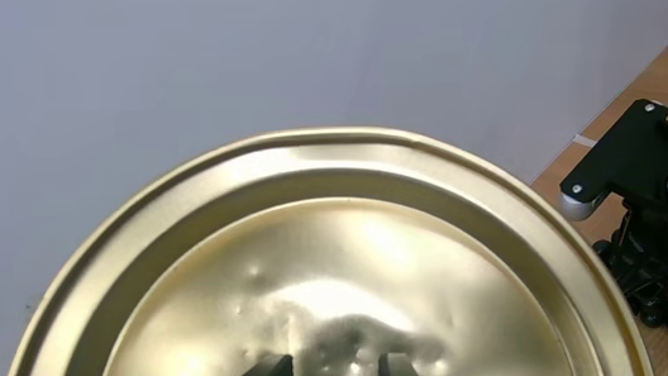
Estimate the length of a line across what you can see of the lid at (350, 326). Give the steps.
Physical size ≈ 16.0 cm
Edge pixels: (44, 298), (645, 354)
Size in the image = √((645 − 44)² + (354 − 298)²) = 604 px
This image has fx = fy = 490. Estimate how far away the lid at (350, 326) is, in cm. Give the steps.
Distance from the camera = focal length × physical size ÷ size in the image = 490 × 16.0 ÷ 604 = 13.0 cm
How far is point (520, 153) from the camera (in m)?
0.581
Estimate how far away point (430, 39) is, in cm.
43.7
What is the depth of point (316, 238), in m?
0.142
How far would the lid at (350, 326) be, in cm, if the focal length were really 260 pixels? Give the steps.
Distance from the camera = focal length × physical size ÷ size in the image = 260 × 16.0 ÷ 604 = 6.9 cm
